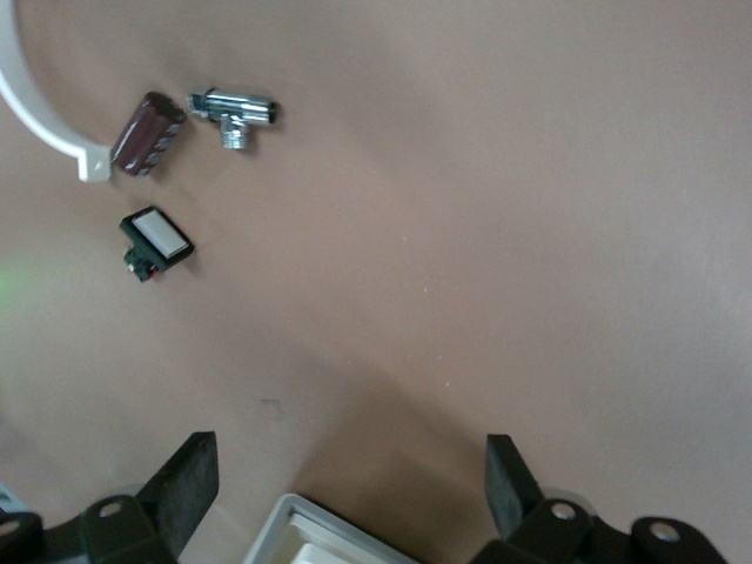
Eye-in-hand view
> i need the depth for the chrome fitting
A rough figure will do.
Approximately 12 in.
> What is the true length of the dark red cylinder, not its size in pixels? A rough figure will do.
3 in.
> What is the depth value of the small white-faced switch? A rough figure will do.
Approximately 14 in.
